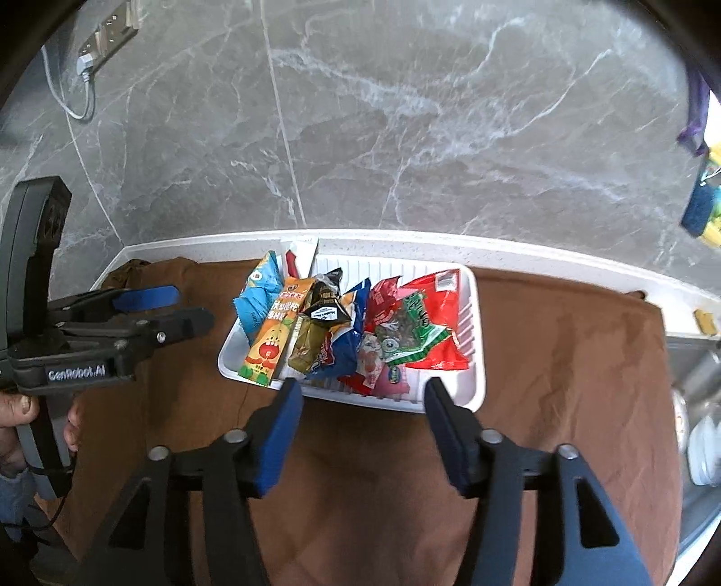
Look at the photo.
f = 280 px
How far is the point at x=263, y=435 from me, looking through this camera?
approximately 77 millimeters

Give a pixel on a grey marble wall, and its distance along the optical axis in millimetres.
x=406, y=135, 247 millimeters

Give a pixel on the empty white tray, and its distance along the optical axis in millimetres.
not in frame

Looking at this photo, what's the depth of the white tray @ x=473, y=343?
approximately 265 millimeters

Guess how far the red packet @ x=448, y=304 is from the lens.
approximately 283 millimeters

